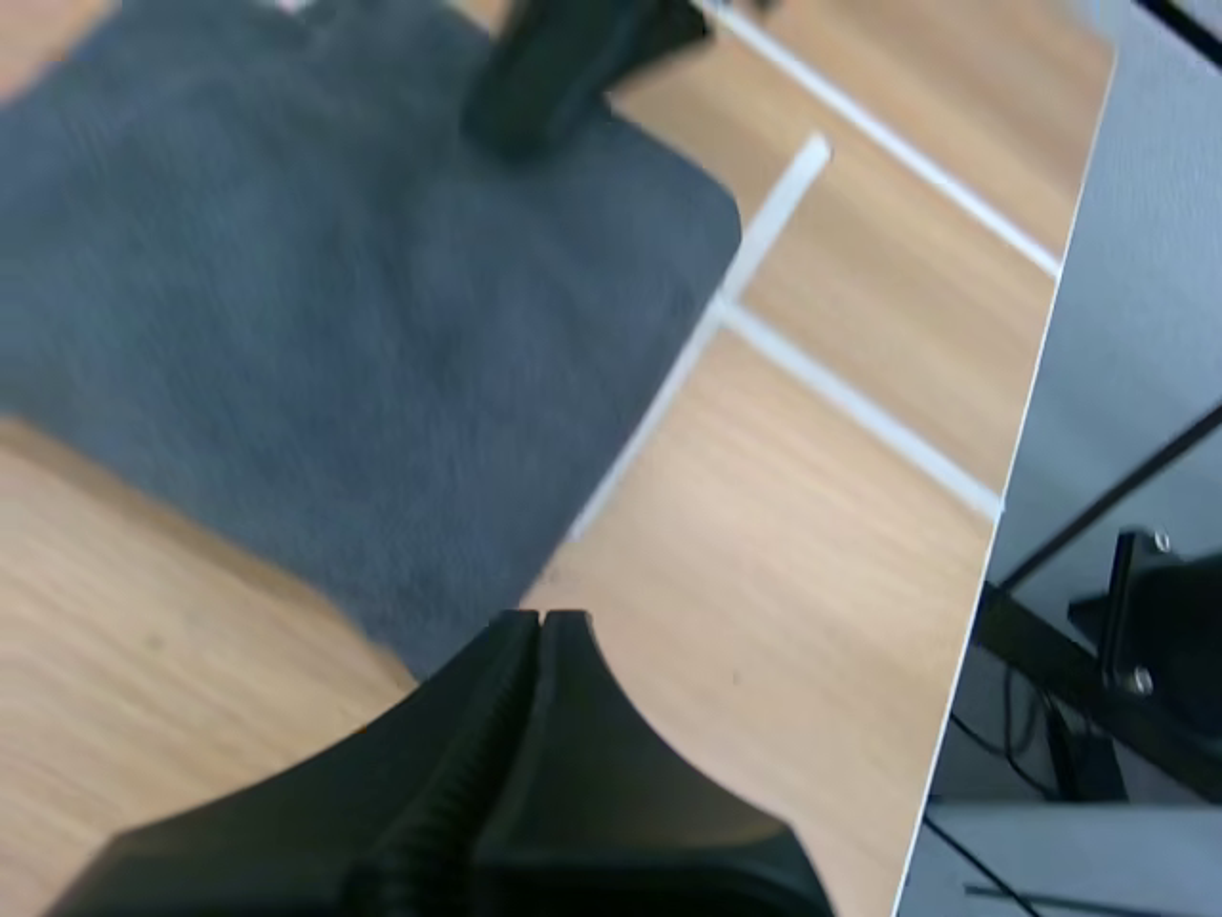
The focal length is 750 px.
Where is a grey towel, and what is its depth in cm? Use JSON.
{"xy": [363, 342], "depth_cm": 21.1}
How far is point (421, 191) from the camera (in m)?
0.239
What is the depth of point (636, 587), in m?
0.231
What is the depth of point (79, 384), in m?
0.180
